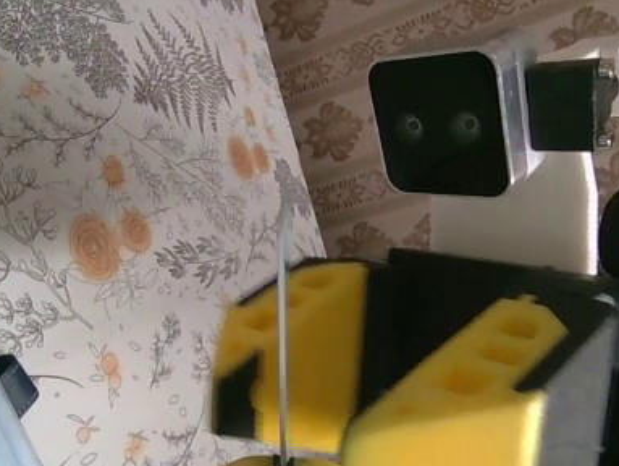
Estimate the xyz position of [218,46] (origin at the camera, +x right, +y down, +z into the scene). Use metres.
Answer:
(-0.081, -0.165, 0.560)

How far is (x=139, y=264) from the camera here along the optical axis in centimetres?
38.0

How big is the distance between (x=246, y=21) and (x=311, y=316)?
1.729 feet

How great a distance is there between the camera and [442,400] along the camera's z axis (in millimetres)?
121

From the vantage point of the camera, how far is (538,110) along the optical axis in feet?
0.56

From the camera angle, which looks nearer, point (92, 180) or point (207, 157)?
point (92, 180)

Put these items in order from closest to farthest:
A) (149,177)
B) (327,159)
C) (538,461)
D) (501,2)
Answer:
(538,461) → (149,177) → (501,2) → (327,159)

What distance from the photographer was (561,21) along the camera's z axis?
62.4 centimetres

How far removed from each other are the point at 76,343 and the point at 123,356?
0.117ft

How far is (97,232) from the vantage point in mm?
354

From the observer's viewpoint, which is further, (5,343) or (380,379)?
(5,343)

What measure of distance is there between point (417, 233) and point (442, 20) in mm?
223

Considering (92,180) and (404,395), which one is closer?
(404,395)

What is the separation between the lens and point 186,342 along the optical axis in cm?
40.5

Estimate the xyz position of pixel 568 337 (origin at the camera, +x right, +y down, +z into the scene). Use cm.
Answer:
(5.4, 2.2, 13.5)

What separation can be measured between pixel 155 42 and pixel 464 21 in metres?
0.34

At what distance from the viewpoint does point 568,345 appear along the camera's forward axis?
13.3 cm

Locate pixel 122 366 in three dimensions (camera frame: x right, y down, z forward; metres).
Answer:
(-0.105, 0.075, 0.344)

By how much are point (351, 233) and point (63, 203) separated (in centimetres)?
43.1

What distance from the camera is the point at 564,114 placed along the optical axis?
0.17 meters

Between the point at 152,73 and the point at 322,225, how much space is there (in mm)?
332

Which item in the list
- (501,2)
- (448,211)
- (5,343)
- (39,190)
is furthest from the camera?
(501,2)

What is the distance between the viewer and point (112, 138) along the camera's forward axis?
38.7 cm
